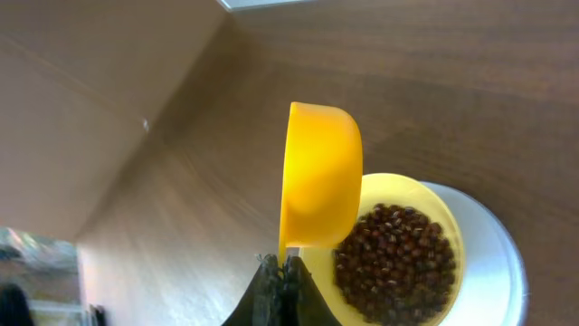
In terms of distance to the camera, between the surface at 141,71 and the surface at 240,228 the larger belongs to the surface at 141,71.
The depth of the surface at 130,96 is 79.0 centimeters.
Between the surface at 58,129 and the surface at 416,149, the one closer to the camera is the surface at 416,149.
For the surface at 155,299 versus the surface at 93,215, closer to the camera is the surface at 155,299.
Between the surface at 58,129 and the surface at 155,299, the distance is 53.5 centimeters.
